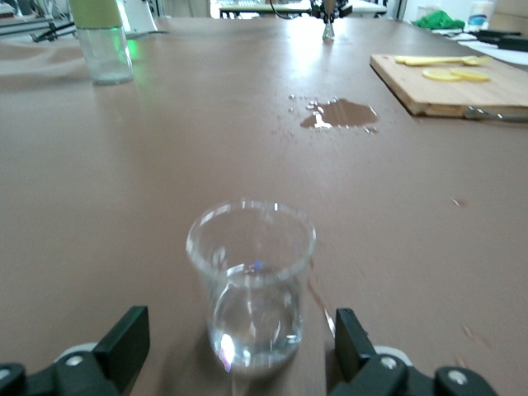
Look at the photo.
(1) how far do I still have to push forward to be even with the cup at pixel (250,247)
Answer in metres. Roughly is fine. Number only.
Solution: 0.04
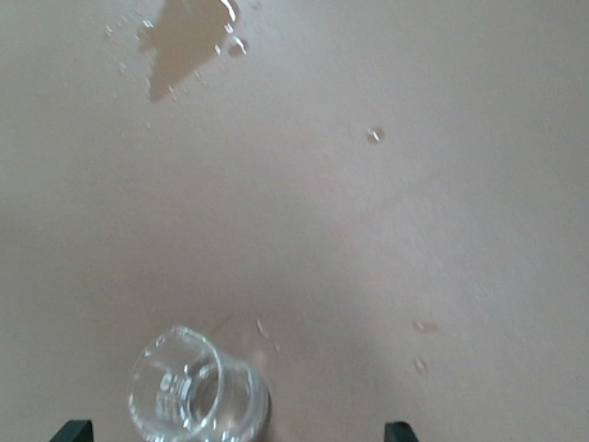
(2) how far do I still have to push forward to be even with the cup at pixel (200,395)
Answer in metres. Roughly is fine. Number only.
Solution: 0.10
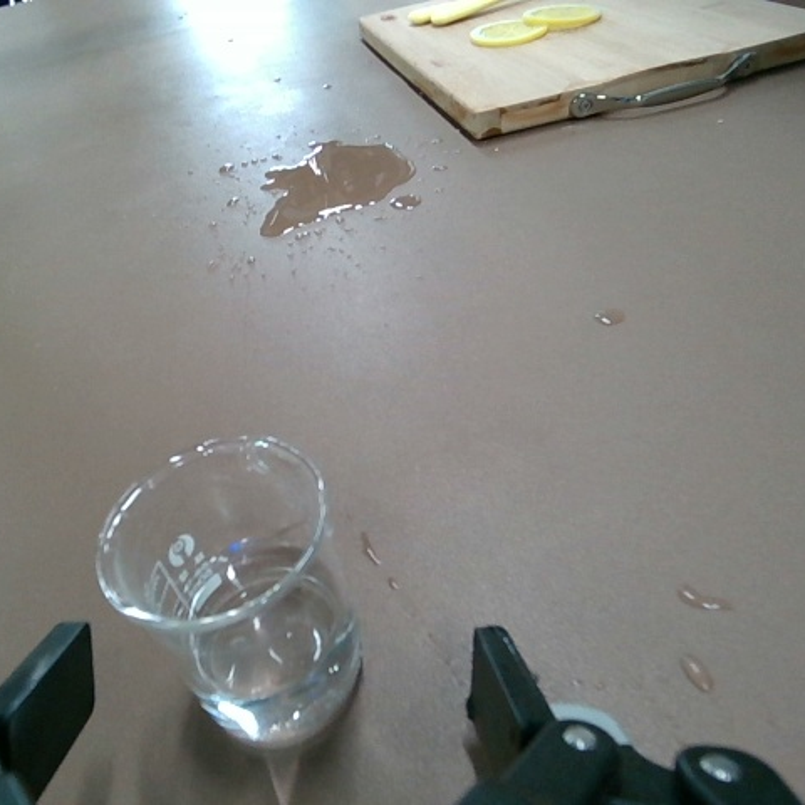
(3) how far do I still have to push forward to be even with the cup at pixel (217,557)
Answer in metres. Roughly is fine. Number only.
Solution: 0.03
